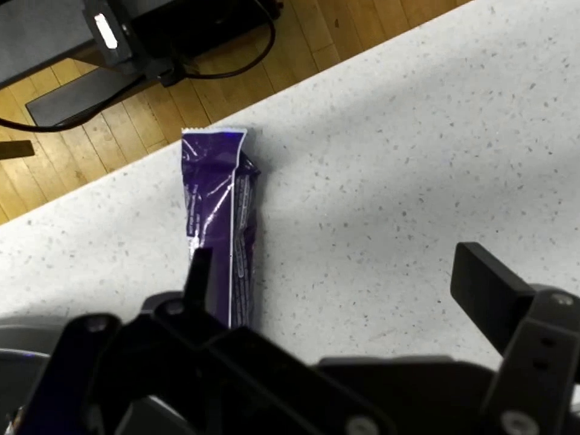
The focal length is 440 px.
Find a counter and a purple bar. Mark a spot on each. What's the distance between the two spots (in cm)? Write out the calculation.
Counter: at (405, 182), depth ≈ 25.4 cm
Purple bar: at (215, 193), depth ≈ 22.7 cm
Gap in the image plane ≈ 10.8 cm
Depth gap = 25.4 - 22.7 = 2.7 cm
Total distance = √(gap in the image plane² + depth gap²) = √(10.8² + 2.7²) = 11.1 cm
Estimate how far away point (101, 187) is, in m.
0.253
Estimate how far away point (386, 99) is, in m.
0.243
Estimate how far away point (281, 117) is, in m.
0.245
